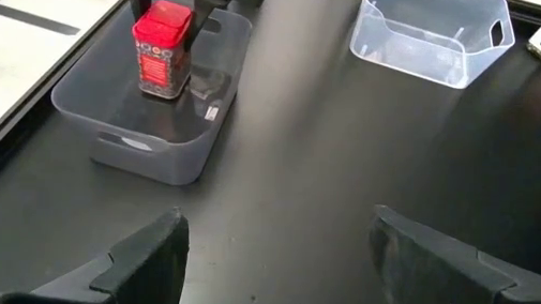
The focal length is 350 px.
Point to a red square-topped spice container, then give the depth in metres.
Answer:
(162, 48), 0.345 metres

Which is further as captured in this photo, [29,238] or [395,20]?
[395,20]

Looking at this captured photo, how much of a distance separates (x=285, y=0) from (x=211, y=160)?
0.354m

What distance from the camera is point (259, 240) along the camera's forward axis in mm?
336

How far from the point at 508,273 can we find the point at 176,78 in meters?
0.369

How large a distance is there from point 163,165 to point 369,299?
0.228m

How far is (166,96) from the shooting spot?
1.313ft

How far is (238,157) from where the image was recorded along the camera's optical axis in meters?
0.390

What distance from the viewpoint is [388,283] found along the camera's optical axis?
0.307ft

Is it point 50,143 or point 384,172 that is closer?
point 50,143

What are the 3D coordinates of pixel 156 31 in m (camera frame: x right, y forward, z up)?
(-0.113, 0.339, 0.119)

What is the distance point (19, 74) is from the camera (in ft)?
4.966

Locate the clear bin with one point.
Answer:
(147, 141)

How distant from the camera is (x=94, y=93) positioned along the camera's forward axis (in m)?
0.360

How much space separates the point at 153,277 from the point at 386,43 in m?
0.511

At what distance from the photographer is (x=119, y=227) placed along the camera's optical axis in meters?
0.317

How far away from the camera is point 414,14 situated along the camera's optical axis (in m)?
0.611

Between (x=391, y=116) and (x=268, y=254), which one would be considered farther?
(x=391, y=116)

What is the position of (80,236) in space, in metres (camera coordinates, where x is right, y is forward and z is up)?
(-0.176, 0.306, -0.078)
